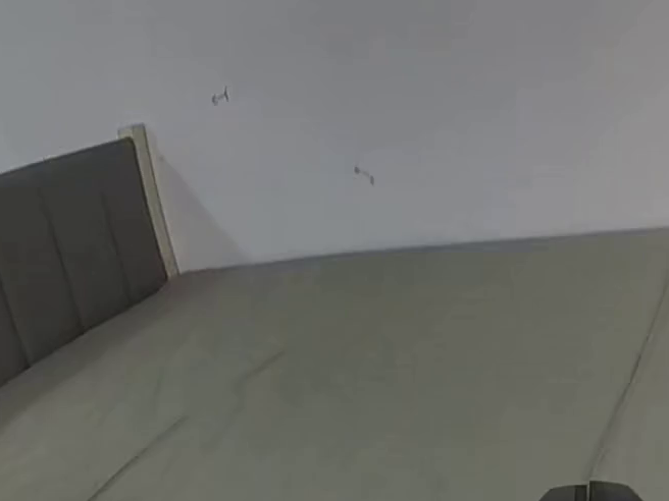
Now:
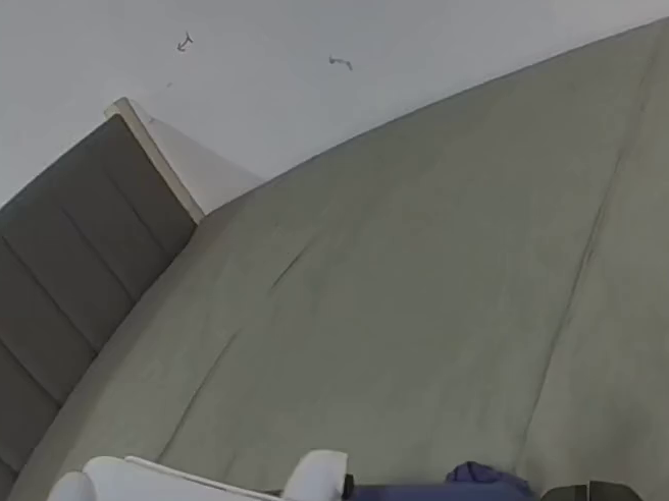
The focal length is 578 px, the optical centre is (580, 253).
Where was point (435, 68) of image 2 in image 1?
[456, 210]
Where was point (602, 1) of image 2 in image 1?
[635, 193]
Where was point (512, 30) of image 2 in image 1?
[541, 196]
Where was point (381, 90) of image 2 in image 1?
[396, 214]
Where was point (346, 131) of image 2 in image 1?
[347, 242]
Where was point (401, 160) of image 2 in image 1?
[401, 293]
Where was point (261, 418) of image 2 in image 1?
out of view
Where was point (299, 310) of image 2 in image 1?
[264, 416]
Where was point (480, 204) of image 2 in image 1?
[484, 368]
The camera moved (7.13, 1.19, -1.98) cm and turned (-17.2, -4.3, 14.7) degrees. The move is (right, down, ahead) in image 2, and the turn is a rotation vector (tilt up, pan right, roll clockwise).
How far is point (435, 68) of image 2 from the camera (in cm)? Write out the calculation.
Match in image 1: (456, 210)
Lens distortion: too large to triangulate
Depth by eye ~ 112.5 cm
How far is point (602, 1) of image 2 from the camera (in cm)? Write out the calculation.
Match in image 1: (635, 193)
Lens distortion: too large to triangulate
Depth by eye ~ 104.8 cm
